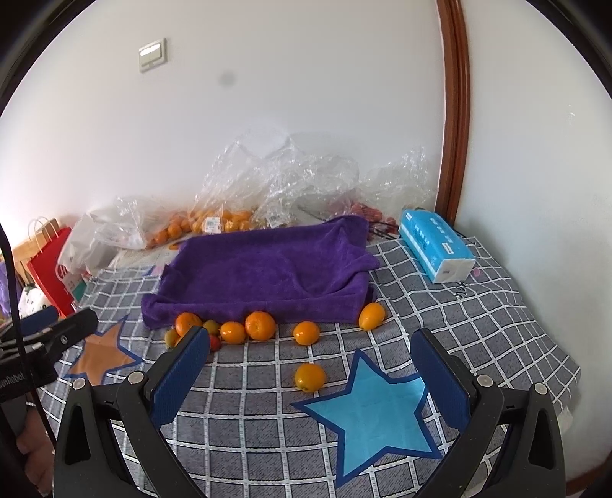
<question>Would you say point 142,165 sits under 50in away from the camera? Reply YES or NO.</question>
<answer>YES</answer>
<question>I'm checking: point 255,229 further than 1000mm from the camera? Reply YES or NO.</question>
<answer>NO</answer>
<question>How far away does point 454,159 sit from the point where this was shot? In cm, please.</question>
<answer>53.0cm</answer>
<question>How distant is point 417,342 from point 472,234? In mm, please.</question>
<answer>601mm</answer>
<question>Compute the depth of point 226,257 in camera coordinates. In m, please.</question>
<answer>0.451m</answer>
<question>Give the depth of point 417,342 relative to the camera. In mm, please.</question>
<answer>98mm</answer>
